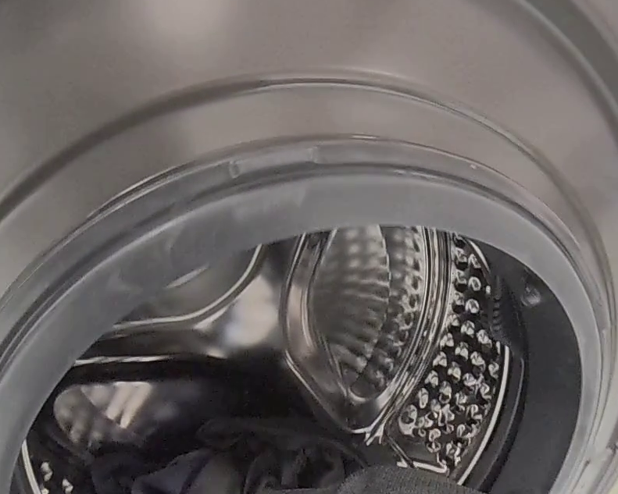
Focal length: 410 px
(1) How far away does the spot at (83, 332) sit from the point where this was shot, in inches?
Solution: About 3.6 inches.
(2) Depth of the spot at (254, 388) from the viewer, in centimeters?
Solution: Approximately 41.2 centimeters.
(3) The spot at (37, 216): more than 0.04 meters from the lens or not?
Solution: yes
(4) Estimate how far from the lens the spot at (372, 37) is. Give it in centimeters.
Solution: It's about 10.7 centimeters away.
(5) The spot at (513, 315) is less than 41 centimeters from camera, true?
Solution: yes
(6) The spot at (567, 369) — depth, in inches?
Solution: Close to 6.9 inches.
